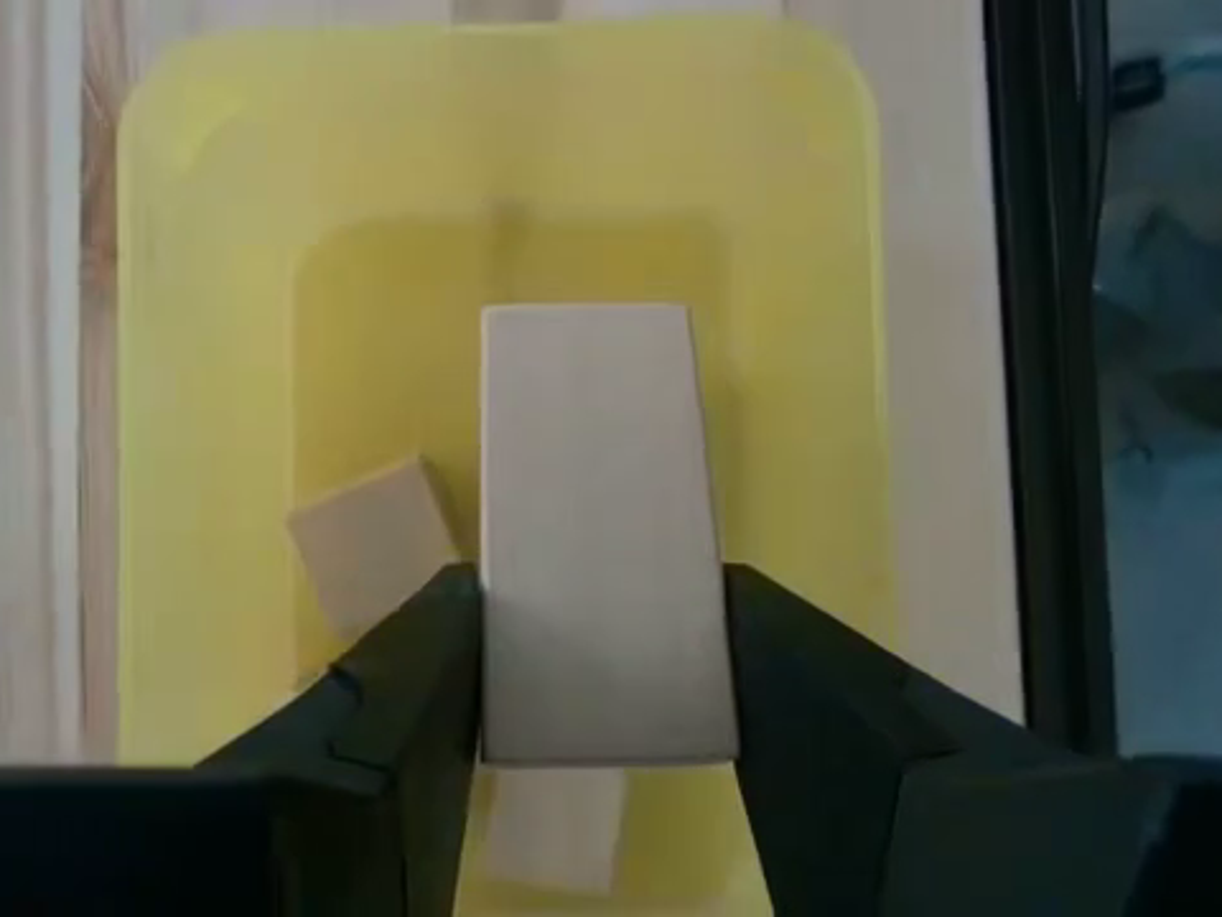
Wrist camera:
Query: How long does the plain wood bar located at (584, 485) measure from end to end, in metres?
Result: 0.060 m.
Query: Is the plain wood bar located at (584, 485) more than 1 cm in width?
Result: Yes.
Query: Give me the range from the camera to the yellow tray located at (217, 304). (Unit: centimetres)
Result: 20.2 cm.
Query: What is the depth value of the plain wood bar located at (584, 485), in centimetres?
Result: 10.3 cm.
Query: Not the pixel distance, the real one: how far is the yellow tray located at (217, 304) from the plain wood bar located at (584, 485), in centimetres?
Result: 13.6 cm.
